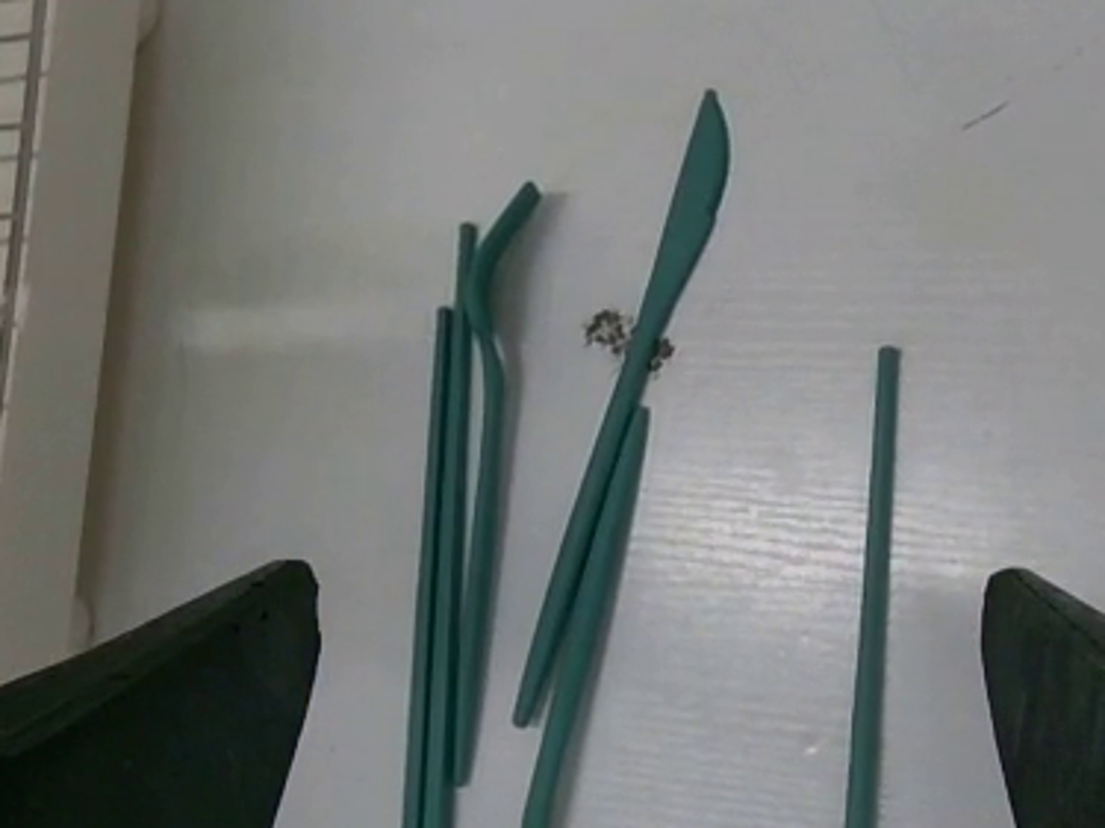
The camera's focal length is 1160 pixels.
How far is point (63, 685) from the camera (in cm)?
9.9
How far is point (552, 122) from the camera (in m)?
0.35
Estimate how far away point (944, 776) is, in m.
0.29
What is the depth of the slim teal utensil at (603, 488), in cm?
33.0
